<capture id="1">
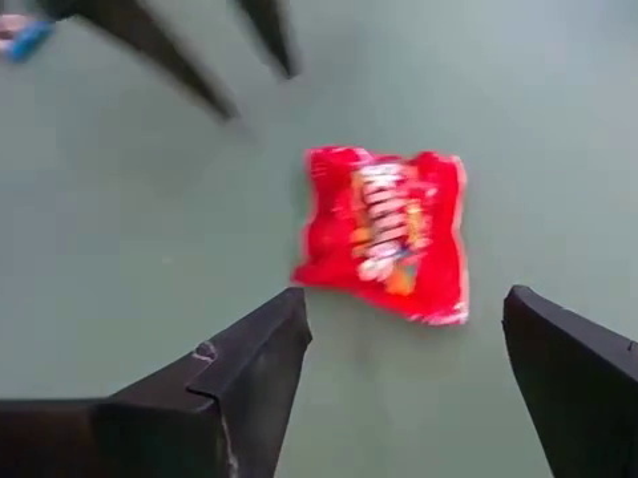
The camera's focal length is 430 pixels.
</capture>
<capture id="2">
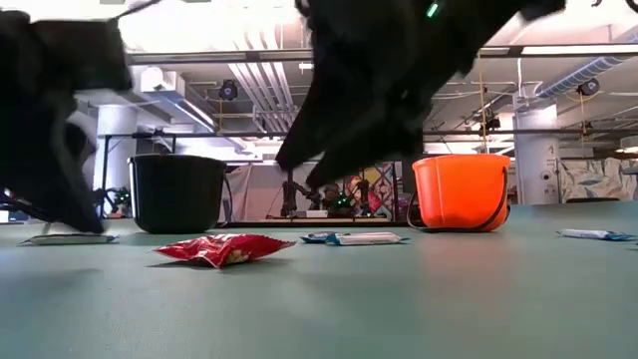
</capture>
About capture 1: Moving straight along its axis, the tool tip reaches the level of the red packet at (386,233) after 0.062m.
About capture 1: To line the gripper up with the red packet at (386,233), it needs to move 0.006m to the left.
